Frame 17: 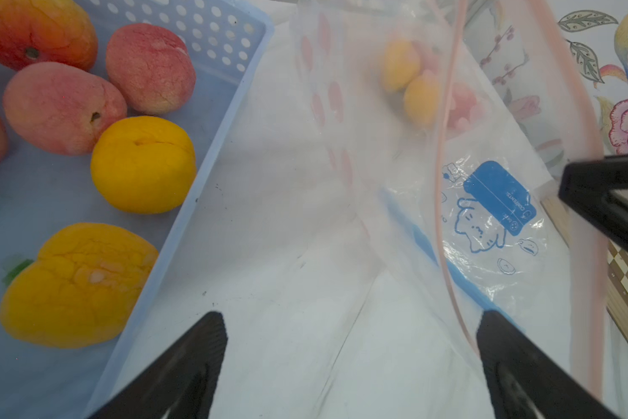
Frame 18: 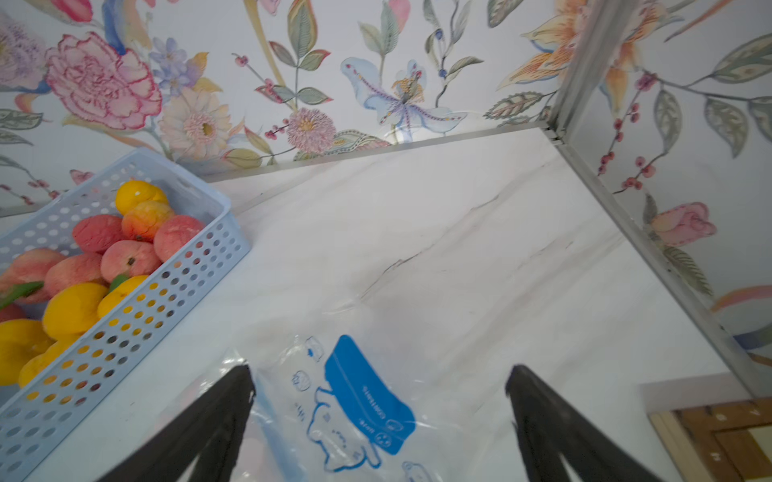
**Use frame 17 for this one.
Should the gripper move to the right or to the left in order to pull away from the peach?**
right

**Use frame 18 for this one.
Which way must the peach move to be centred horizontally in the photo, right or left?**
right

